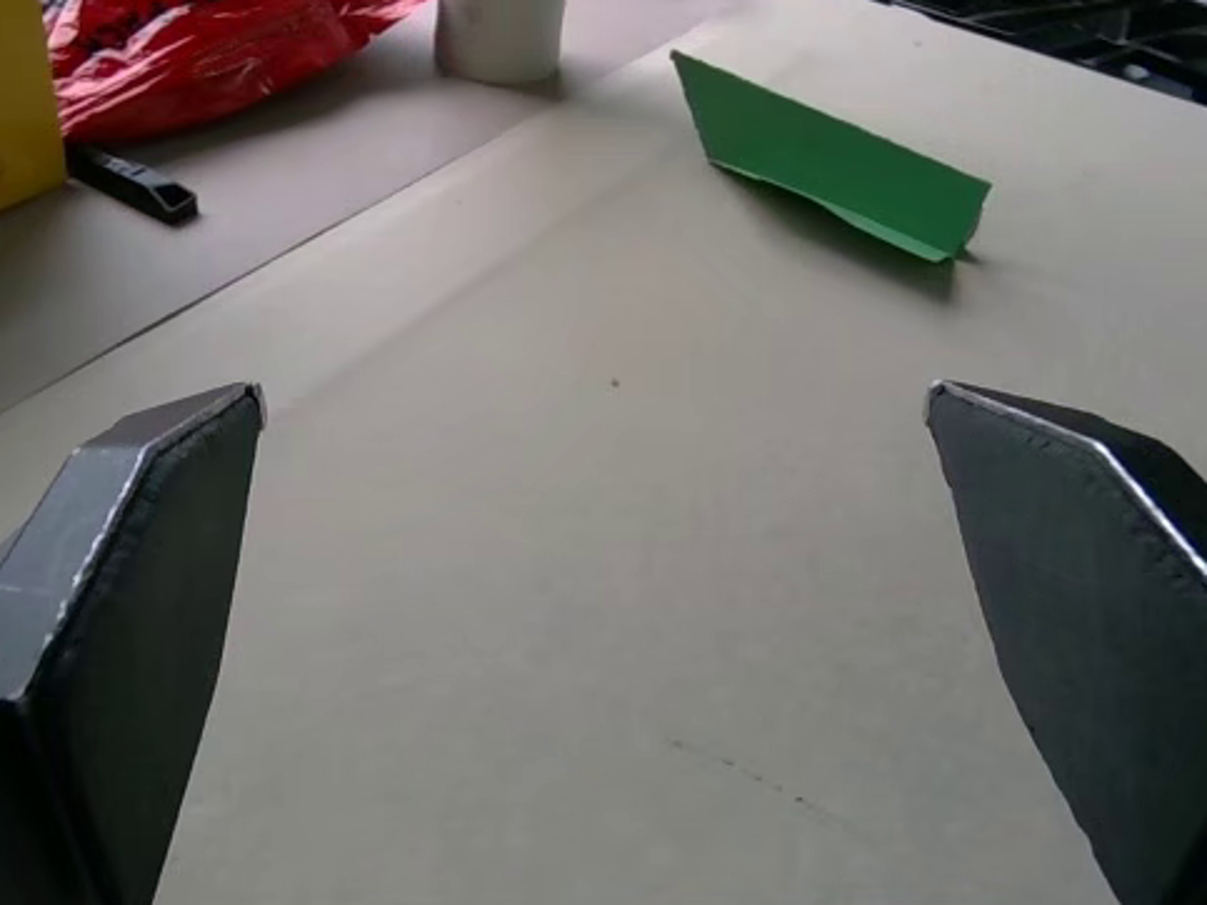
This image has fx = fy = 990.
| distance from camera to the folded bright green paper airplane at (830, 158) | 0.374 m |
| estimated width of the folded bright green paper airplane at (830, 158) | 0.031 m |
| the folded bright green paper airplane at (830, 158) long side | 0.118 m |
